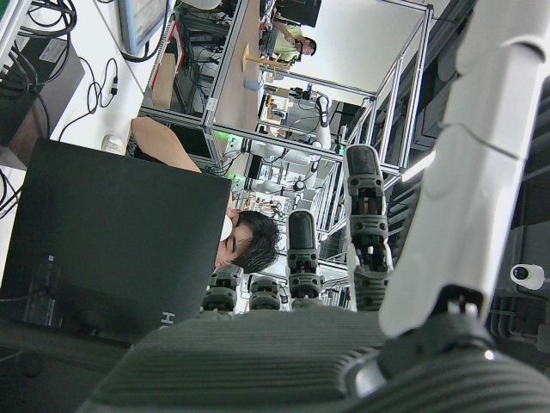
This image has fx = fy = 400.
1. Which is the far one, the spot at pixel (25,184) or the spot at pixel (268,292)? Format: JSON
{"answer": "spot at pixel (25,184)"}
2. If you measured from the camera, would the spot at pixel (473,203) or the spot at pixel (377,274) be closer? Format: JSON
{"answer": "spot at pixel (473,203)"}
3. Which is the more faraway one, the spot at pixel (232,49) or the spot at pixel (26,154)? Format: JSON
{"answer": "spot at pixel (232,49)"}
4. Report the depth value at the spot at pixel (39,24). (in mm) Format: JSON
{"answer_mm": 656}
